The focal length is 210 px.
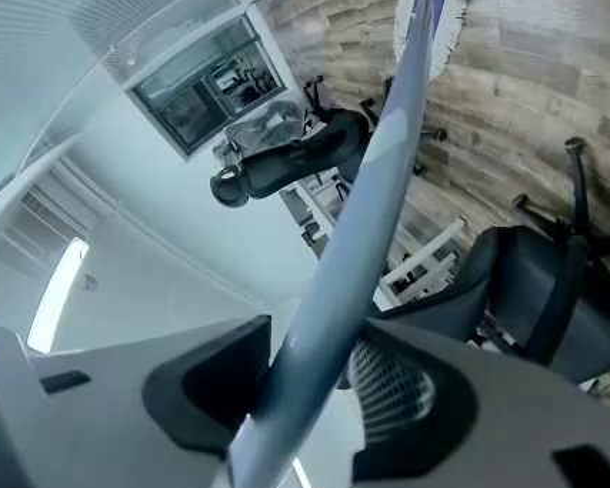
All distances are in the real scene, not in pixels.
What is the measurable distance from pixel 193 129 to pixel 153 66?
1.00 metres

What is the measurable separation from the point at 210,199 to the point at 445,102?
3.08 m

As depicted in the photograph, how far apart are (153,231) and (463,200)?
3641 mm

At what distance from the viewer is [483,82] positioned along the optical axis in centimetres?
56.9

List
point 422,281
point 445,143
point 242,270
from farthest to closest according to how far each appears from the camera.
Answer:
point 242,270 → point 422,281 → point 445,143

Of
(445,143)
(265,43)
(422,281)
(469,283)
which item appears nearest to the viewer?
(469,283)

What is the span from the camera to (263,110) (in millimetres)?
1892

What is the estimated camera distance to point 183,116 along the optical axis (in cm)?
240.9

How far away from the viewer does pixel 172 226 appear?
3.05 m

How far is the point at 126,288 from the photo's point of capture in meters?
2.53

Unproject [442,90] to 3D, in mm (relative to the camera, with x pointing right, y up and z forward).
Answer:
(685, 739, 791)

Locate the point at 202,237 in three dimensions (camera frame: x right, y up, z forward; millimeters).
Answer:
(-1710, 80, 3401)

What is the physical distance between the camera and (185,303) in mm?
3379

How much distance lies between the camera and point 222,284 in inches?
159.83

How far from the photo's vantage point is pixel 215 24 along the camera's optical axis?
166.6cm

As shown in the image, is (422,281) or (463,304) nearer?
(463,304)

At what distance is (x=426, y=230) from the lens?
6.411 ft

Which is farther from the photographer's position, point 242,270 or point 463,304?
point 242,270

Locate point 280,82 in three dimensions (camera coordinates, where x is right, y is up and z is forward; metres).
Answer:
(-0.366, 2.364, 2.624)

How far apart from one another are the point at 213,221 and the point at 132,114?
75.83 inches

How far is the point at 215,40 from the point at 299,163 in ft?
8.60

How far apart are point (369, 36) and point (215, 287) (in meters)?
4.53

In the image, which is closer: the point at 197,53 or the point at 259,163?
the point at 259,163
